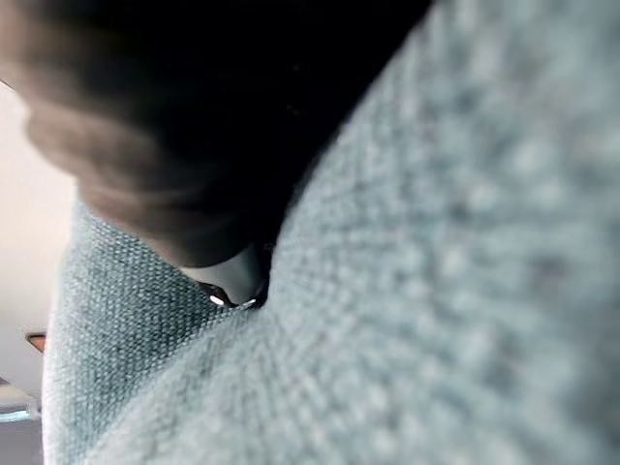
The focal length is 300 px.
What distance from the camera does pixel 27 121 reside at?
0.234 feet

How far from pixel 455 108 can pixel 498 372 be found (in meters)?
0.038

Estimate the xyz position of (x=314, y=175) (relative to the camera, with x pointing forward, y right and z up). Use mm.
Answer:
(67, 4, 16)

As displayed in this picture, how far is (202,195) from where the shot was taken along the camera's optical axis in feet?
0.225

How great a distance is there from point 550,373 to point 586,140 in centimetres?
3.0

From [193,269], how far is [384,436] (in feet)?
0.195

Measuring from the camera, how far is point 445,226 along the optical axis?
0.149 ft

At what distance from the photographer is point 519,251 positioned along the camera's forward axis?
1.70 inches

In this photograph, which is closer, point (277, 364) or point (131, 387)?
point (277, 364)

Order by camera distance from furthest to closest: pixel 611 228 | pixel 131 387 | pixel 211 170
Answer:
pixel 131 387 > pixel 211 170 > pixel 611 228

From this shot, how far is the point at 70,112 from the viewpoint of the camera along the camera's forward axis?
0.204ft

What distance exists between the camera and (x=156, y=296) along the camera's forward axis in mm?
95

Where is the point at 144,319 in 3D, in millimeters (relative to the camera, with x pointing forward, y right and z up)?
(96, -47, -23)

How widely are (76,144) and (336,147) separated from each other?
2.19 inches

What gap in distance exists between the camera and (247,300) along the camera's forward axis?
9.0 cm

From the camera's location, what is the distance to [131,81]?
48mm

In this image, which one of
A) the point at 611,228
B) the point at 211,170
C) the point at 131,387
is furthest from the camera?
the point at 131,387

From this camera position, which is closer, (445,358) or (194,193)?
(445,358)

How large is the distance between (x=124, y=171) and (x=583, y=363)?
8.2 centimetres

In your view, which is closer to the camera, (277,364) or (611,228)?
(611,228)

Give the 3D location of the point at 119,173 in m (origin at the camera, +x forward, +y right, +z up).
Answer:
(0.066, -0.038, 0.016)

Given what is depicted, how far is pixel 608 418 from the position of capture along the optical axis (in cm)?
3.3

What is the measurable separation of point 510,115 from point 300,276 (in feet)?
0.156
